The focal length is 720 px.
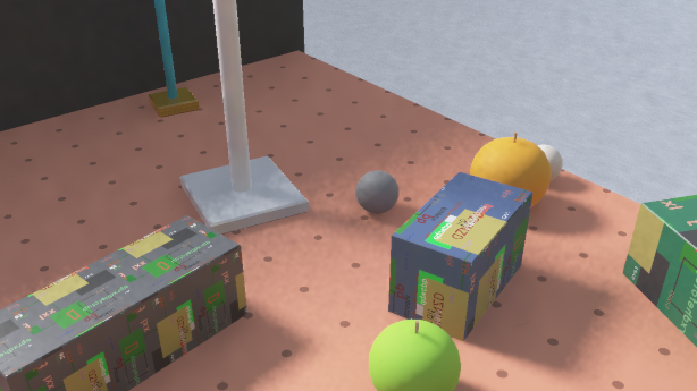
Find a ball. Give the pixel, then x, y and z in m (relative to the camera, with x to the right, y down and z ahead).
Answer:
(377, 192), at (0.028, -0.003, 0.696)

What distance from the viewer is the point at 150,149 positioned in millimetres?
848

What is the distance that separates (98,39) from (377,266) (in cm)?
52.5

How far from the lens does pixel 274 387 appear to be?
20.34 inches

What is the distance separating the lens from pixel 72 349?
458 millimetres

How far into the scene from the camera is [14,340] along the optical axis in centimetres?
45.4

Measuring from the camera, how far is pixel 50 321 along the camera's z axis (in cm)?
47.1

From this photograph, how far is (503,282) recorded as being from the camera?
0.61 m

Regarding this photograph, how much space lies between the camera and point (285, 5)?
1091 millimetres

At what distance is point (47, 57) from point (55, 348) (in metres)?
0.56

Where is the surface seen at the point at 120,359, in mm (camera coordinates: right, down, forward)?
(-161, 117, 494)

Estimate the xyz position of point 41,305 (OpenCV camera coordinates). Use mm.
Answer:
(-214, 77, 485)

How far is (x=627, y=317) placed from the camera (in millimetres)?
587

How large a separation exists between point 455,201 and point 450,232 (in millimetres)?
48
